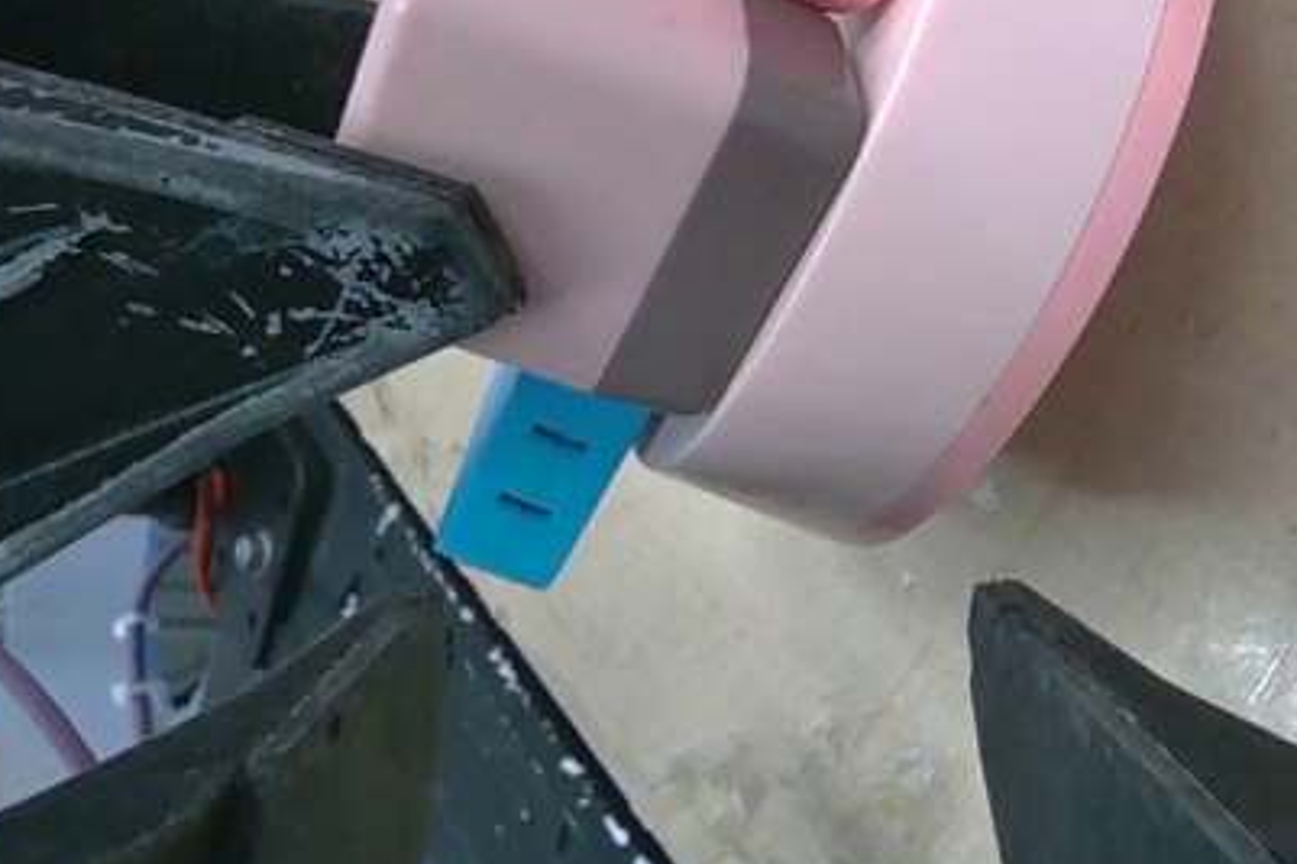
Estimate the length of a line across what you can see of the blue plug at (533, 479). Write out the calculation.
Real size ≈ 1.7 cm
Endpoints: (467, 456), (595, 501)
Apparent size = √((595 − 467)² + (501 − 456)²) = 136 px
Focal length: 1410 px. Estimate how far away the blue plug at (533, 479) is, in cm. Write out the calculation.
Depth = focal length × real size / apparent size = 1410 × 1.7 / 136 = 17.6 cm
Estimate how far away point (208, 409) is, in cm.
12.9
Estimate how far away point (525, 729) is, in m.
0.305
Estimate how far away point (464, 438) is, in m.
0.347
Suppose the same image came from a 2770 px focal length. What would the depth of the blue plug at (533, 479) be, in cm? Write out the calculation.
Depth = focal length × real size / apparent size = 2770 × 1.7 / 136 = 34.6 cm
